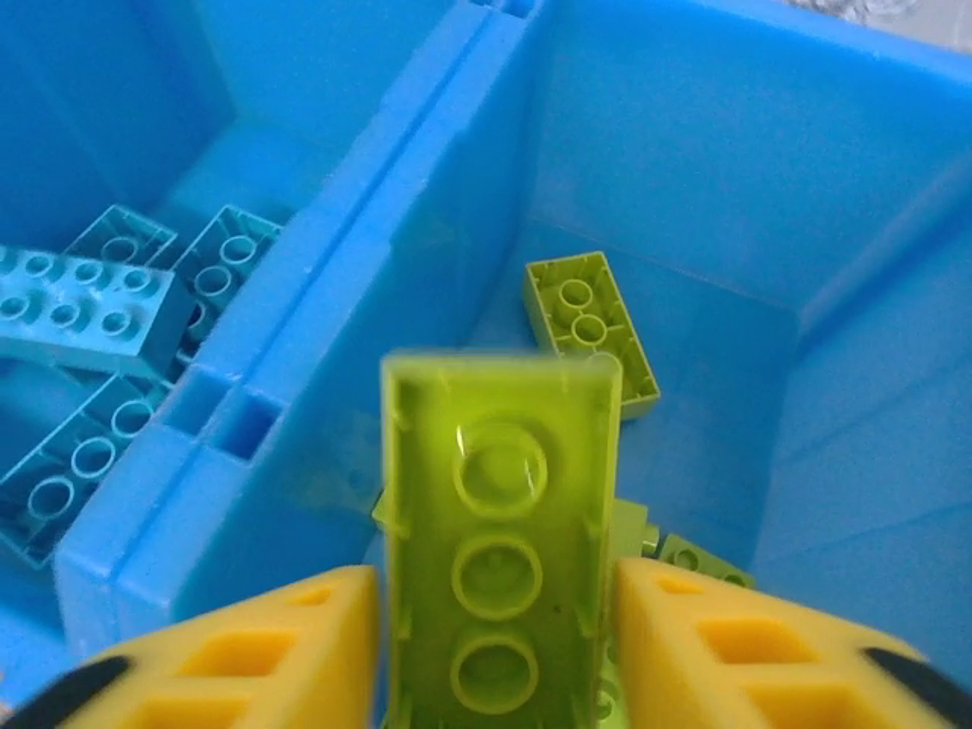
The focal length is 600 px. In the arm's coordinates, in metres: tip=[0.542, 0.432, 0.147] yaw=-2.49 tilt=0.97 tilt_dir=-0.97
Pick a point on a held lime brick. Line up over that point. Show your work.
Held lime brick: at (498, 532)
Spot straight below the gripper: (494, 589)
Offset right in the picture: about 0.000 m
Offset up in the picture: about 0.006 m
Picture right, in the arm's axes = (cos(yaw), sin(yaw)) = (cos(-2.49), sin(-2.49)) = (-0.795, -0.606)
Picture up, in the arm's axes = (-sin(yaw), cos(yaw)) = (0.606, -0.795)
Move = offset right * picture right + offset up * picture up = 0.000 * (-0.795, -0.606) + 0.006 * (0.606, -0.795) = (0.004, -0.005) m
Target = tip + move = (0.542, 0.432) + (0.004, -0.005) = (0.546, 0.427) m
Distance to move = sqrt(0.004^2 + (-0.005)^2) = 0.006 m
Lined up already (within 0.02 m)? 0.006 < 0.02, so yes
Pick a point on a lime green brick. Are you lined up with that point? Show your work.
Lime green brick: at (593, 328)
Spot straight below the gripper: (494, 589)
Offset right in the picture: about 0.044 m
Offset up in the picture: about 0.106 m
Picture right, in the arm's axes = (cos(yaw), sin(yaw)) = (cos(-2.49), sin(-2.49)) = (-0.795, -0.606)
Picture up, in the arm's axes = (-sin(yaw), cos(yaw)) = (0.606, -0.795)
Move = offset right * picture right + offset up * picture up = 0.044 * (-0.795, -0.606) + 0.106 * (0.606, -0.795) = (0.029, -0.111) m
Target = tip + move = (0.542, 0.432) + (0.029, -0.111) = (0.571, 0.321) m
Distance to move = sqrt(0.029^2 + (-0.111)^2) = 0.115 m
Lined up (within 0.02 m)? 0.115 >= 0.02, so no
